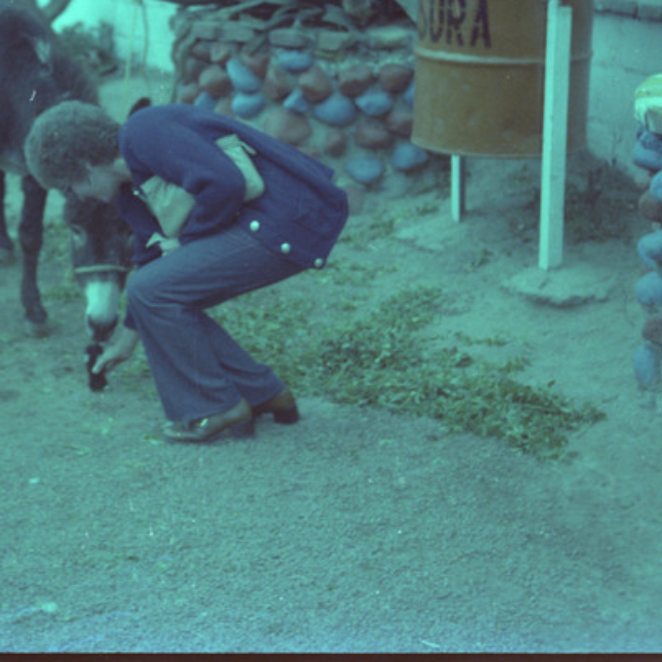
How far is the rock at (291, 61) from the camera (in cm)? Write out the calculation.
Endpoints: (272, 59), (314, 63)
Actual size ≈ 21.0 cm
Size in pixels = √((314 - 272)² + (63 - 59)²) = 42 px
Focal length ≈ 1320 px
Distance from the camera = focal length × actual size / size in pixels = 1320 × 21.0 / 42 = 660.0 cm
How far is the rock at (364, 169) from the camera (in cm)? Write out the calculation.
Endpoints: (345, 167), (384, 167)
Actual size ≈ 19.8 cm
Size in pixels = 384 - 345 = 39 px
Distance from the camera = focal length × actual size / size in pixels = 1320 × 19.8 / 39 = 670.2 cm
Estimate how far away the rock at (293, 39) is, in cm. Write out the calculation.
Endpoints: (268, 38), (312, 38)
Actual size ≈ 22.2 cm
Size in pixels = 312 - 268 = 44 px
Distance from the camera = focal length × actual size / size in pixels = 1320 × 22.2 / 44 = 666.0 cm
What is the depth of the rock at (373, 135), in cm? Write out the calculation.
Endpoints: (353, 136), (393, 136)
Actual size ≈ 20.1 cm
Size in pixels = 393 - 353 = 40 px
Distance from the camera = focal length × actual size / size in pixels = 1320 × 20.1 / 40 = 663.3 cm
